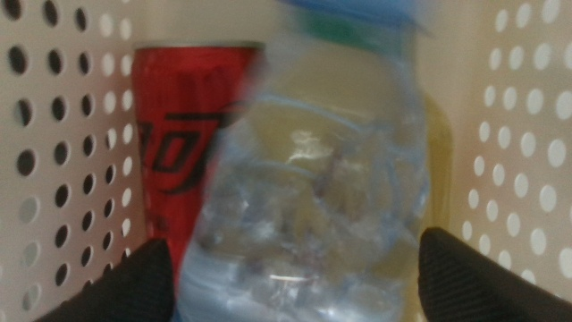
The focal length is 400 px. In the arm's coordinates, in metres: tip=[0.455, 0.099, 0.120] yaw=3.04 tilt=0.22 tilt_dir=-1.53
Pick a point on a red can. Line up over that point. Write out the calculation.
Red can: at (183, 142)
Going straight down, the gripper lands at: (299, 227)
Error right in the picture ≈ -0.044 m
Error up in the picture ≈ 0.034 m
Picture right, in the arm's axes = (cos(yaw), sin(yaw)) = (cos(3.04), sin(3.04)) = (-0.995, 0.101)
Picture up, in the arm's axes = (-sin(yaw), cos(yaw)) = (-0.101, -0.995)
Move = error right × picture right + error up × picture up = -0.044 × (-0.995, 0.101) + 0.034 × (-0.101, -0.995) = (0.040, -0.038) m
Goal = tip + move = (0.455, 0.099) + (0.040, -0.038) = (0.495, 0.061) m
Length of the move = √(0.040² + (-0.038)²) = 0.055 m
Lined up before moving (within 0.02 m)? 0.055 ≥ 0.02, so no
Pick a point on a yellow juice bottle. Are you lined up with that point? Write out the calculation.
Yellow juice bottle: at (436, 161)
Going straight down, the gripper lands at: (299, 227)
Error right in the picture ≈ 0.068 m
Error up in the picture ≈ 0.017 m
Picture right, in the arm's axes = (cos(yaw), sin(yaw)) = (cos(3.04), sin(3.04)) = (-0.995, 0.101)
Picture up, in the arm's axes = (-sin(yaw), cos(yaw)) = (-0.101, -0.995)
Move = error right × picture right + error up × picture up = 0.068 × (-0.995, 0.101) + 0.017 × (-0.101, -0.995) = (-0.069, -0.010) m
Goal = tip + move = (0.455, 0.099) + (-0.069, -0.010) = (0.386, 0.089) m
Length of the move = √((-0.069)² + (-0.010)²) = 0.070 m
Lined up (within 0.02 m)? 0.070 ≥ 0.02, so no
